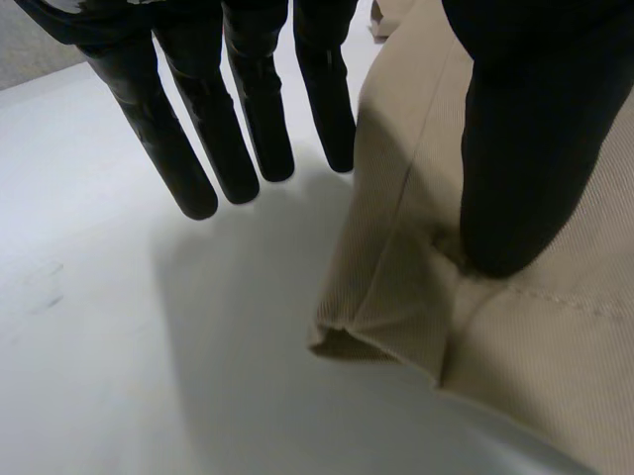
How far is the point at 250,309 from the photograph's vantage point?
8.33 inches

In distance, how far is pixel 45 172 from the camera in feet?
1.163

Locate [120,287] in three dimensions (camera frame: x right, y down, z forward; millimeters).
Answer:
(-122, 29, 240)

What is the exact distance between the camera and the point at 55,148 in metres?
0.385

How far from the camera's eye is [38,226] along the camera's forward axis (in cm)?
29.8

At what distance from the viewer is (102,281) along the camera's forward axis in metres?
0.246

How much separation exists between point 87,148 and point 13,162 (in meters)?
0.075

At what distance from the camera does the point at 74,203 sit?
313 mm

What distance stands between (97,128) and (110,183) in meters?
0.118

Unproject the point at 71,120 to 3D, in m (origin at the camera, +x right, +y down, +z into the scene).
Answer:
(-0.272, -0.134, 0.427)

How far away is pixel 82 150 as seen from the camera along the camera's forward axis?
373mm

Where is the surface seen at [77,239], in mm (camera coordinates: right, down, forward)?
(-174, -1, 279)

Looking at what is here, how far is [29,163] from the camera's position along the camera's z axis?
14.62 inches

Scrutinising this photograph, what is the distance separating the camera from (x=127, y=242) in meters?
0.268
